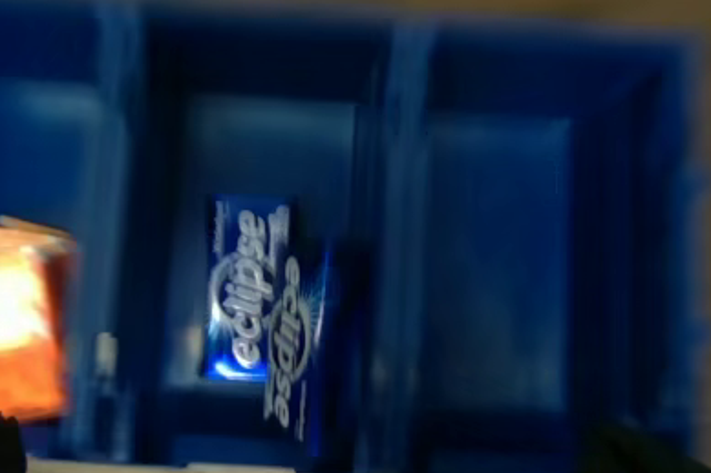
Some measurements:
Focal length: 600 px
<question>Does shifting the gripper leftward increase its distance from the orange candy near 0,331? Answer yes or no.</question>
<answer>No.</answer>
<question>gripper close to the blue packets near 271,313: should it move right or left to back off?</question>
<answer>Right.</answer>
<question>Is 3 inches of forward travel enough to carry the fingertips beyond the point where they line up with the blue packets near 271,313? Answer yes or no.</question>
<answer>No.</answer>
